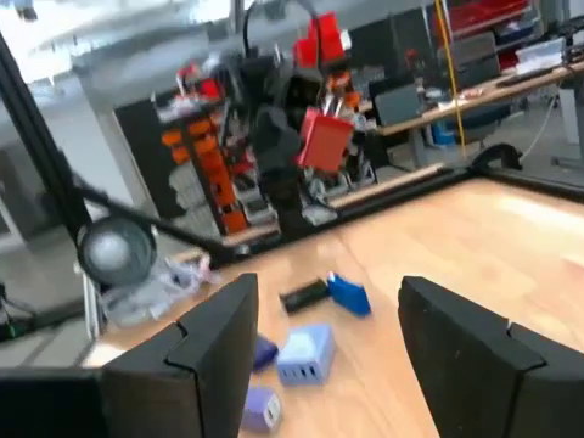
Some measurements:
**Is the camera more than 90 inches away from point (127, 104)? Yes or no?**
yes

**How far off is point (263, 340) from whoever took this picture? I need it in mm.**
436 millimeters

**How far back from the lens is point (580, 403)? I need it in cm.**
4.7 centimeters

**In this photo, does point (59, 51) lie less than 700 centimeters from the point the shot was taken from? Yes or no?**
yes

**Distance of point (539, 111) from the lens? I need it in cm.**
389.5 centimeters

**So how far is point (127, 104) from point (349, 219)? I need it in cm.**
437.7 centimeters

